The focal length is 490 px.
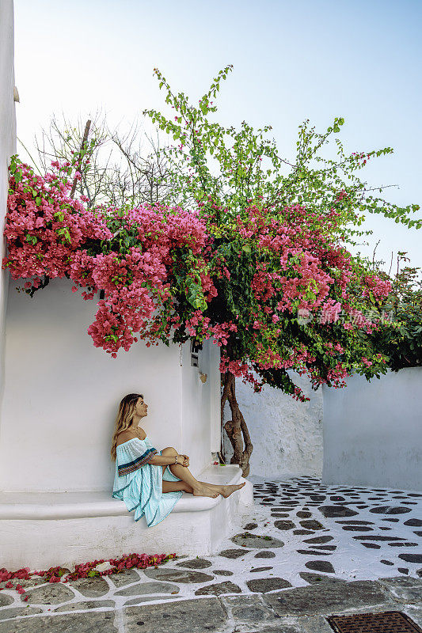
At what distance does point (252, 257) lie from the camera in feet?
16.0

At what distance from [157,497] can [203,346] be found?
98.6 inches

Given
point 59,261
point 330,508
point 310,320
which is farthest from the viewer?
point 330,508

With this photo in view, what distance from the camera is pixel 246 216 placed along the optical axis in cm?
517

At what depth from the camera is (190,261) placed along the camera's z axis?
4.53 meters

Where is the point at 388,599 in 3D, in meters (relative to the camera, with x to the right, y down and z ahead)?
(1.27, 2.02, 3.50)

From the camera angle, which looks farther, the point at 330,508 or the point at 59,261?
the point at 330,508

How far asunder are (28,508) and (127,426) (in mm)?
1090

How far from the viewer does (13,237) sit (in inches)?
166

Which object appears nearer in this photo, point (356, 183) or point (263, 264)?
point (263, 264)

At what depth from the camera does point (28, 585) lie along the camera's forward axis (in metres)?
3.96

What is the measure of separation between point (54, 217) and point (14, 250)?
44 centimetres

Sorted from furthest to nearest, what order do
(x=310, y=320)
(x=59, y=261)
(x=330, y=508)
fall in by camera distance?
(x=330, y=508), (x=310, y=320), (x=59, y=261)

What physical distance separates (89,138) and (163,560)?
8312mm

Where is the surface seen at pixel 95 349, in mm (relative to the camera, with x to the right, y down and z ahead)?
(-1206, 343, 5117)

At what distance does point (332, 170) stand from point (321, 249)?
3.75ft

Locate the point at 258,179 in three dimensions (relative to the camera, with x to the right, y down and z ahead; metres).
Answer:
(0.63, -1.83, 6.52)

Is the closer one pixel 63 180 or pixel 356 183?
pixel 63 180

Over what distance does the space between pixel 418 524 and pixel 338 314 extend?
9.09 ft

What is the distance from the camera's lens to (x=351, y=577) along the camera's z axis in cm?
402

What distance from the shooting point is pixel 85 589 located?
382 cm

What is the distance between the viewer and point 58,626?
10.4 ft

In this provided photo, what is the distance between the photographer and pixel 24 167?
4.41 metres
